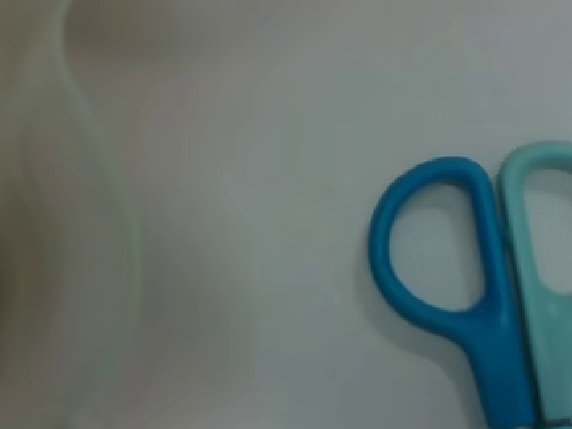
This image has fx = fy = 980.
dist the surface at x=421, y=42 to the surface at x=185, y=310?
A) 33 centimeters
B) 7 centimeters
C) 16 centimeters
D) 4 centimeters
B
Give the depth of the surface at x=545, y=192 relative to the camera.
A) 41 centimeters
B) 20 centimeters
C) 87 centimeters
B
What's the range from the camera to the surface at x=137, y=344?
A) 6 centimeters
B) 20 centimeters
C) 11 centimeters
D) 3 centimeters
B
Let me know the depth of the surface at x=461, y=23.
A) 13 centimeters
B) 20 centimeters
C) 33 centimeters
B
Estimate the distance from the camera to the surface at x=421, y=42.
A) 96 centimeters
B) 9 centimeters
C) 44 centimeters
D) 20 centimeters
D
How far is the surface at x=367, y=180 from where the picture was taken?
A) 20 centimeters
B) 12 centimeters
A
